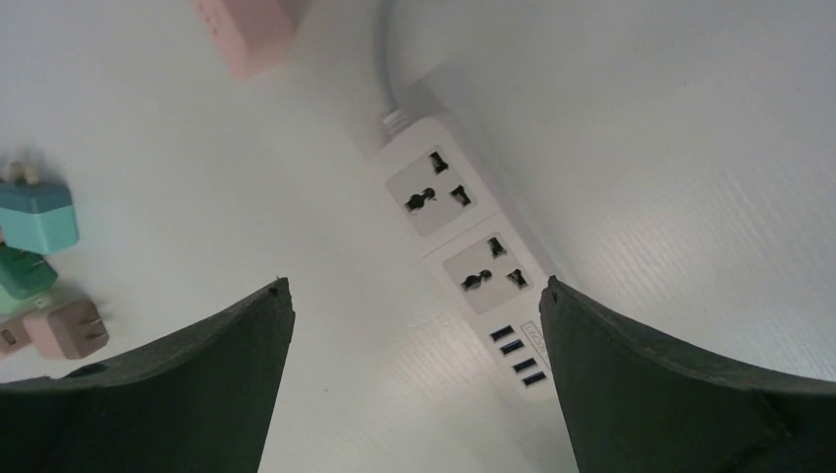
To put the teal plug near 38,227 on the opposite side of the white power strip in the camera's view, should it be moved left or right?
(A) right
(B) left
A
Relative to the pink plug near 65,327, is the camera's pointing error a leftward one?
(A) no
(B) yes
A
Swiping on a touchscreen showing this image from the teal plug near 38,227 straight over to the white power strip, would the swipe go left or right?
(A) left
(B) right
B
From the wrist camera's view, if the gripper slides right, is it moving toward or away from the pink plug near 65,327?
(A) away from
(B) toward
A
